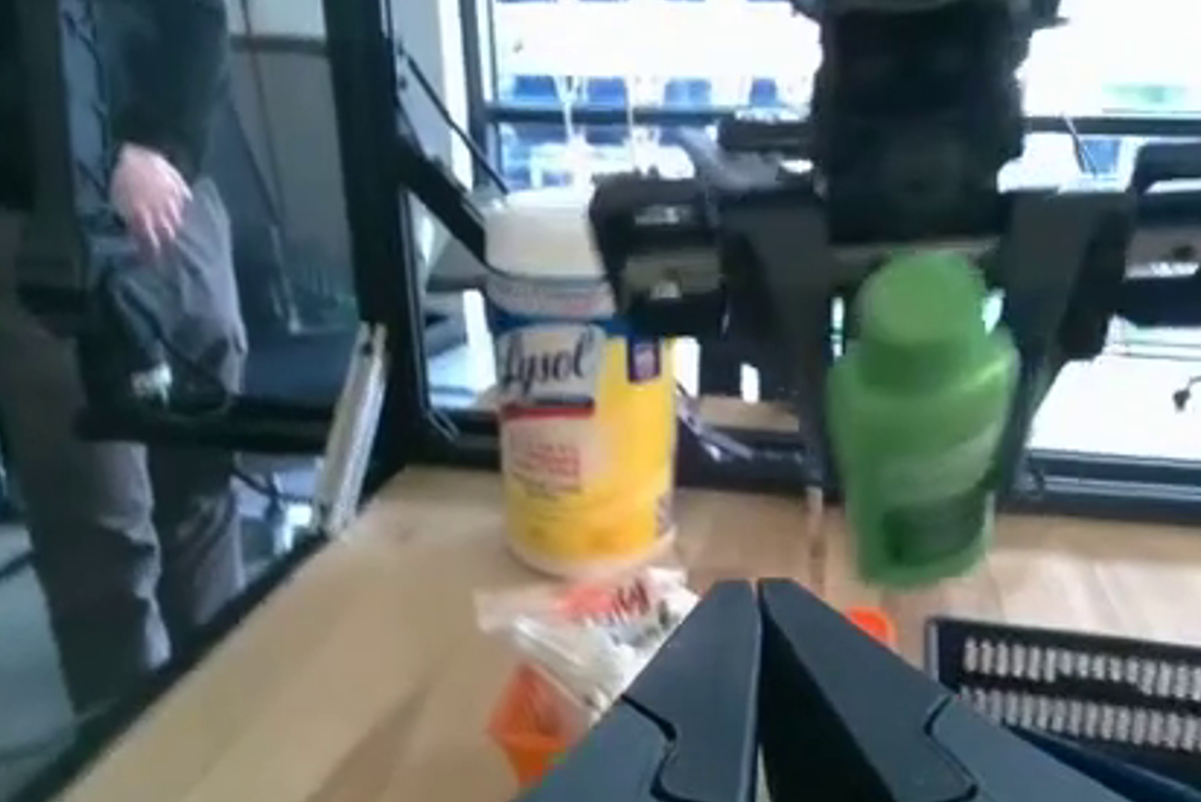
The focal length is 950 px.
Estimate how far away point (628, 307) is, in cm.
29.7
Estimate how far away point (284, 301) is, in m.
2.08
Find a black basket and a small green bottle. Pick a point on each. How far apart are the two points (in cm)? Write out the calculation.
Black basket: at (1199, 713), depth ≈ 41.5 cm
Small green bottle: at (922, 380), depth ≈ 18.1 cm
Offset across the image ≈ 22.6 cm
Depth offset = 41.5 - 18.1 = 23.4 cm
Distance = sqrt(offset across the image^2 + depth offset^2) = sqrt(22.6^2 + 23.4^2) = 32.5 cm
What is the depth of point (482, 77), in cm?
348.9
